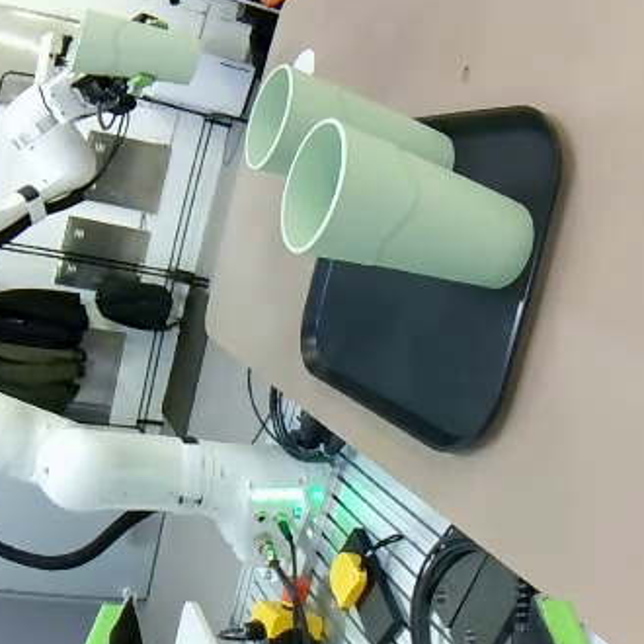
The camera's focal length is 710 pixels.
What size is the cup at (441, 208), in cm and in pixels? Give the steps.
Real size ≈ 17.0 cm
Edges: (287, 181), (531, 225)
Size in the image = √((531 - 287)² + (225 - 181)²) = 248 px
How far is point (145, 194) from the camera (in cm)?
409.3
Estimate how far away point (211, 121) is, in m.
4.094
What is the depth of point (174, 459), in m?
0.958
